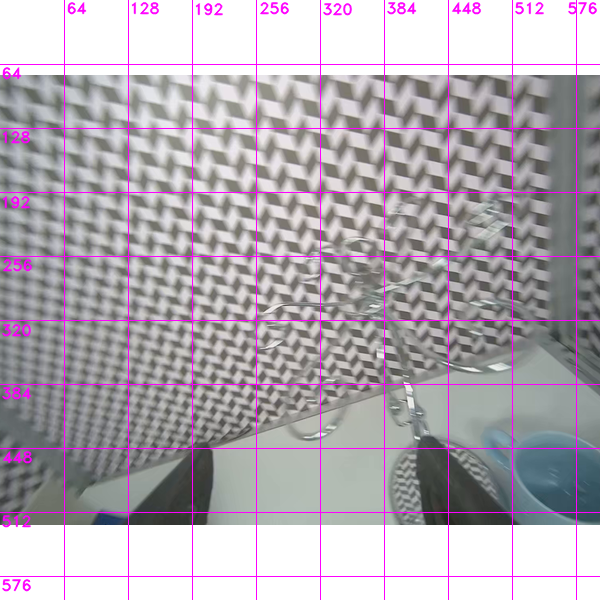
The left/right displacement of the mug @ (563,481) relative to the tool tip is 0.30 meters to the right.
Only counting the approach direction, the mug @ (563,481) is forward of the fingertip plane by 0.12 meters.
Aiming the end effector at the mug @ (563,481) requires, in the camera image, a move down.
